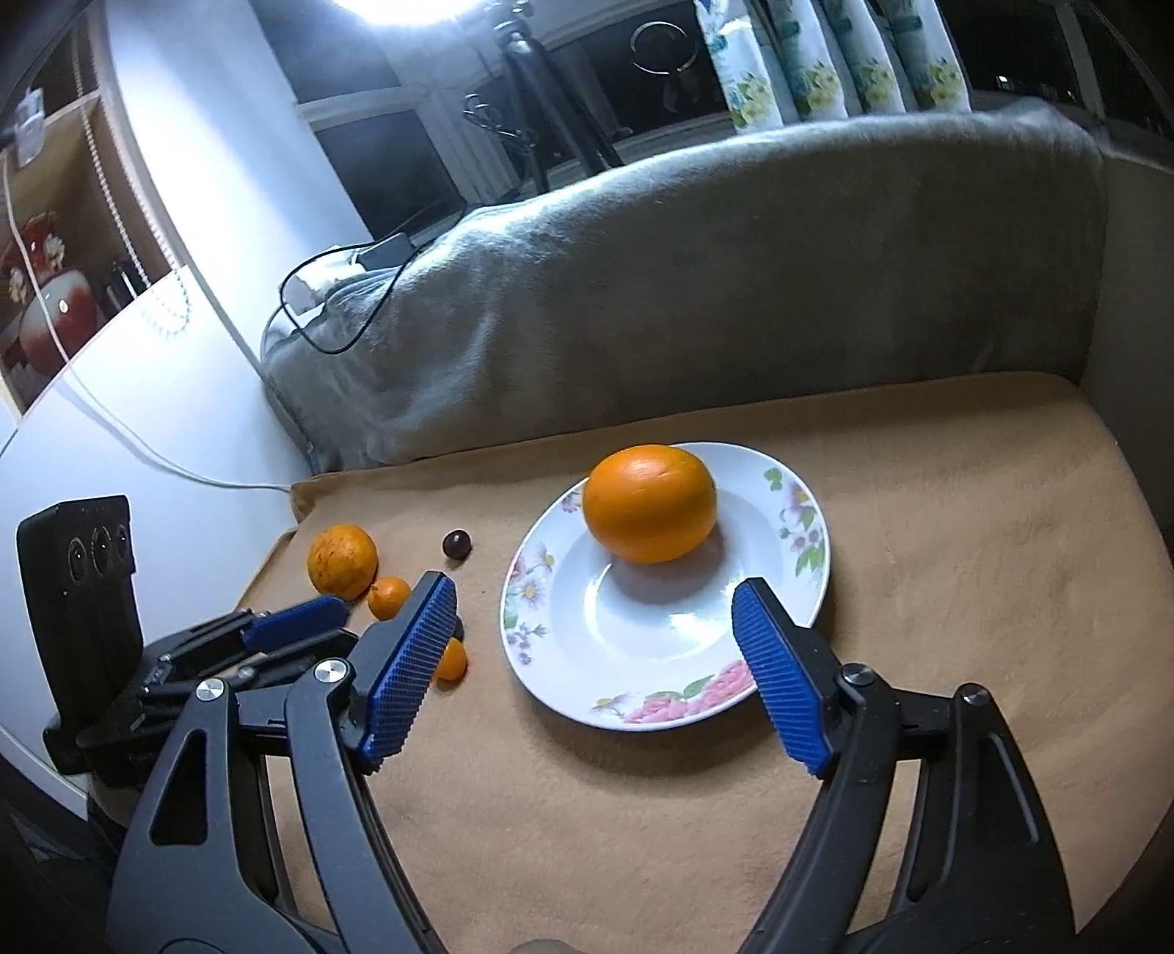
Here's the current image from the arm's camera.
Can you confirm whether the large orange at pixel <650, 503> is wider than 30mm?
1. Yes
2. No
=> 1.
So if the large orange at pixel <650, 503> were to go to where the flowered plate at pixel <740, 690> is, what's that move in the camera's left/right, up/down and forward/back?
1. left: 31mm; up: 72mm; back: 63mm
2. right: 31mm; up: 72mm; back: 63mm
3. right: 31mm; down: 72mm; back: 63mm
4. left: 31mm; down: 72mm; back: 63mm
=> 3.
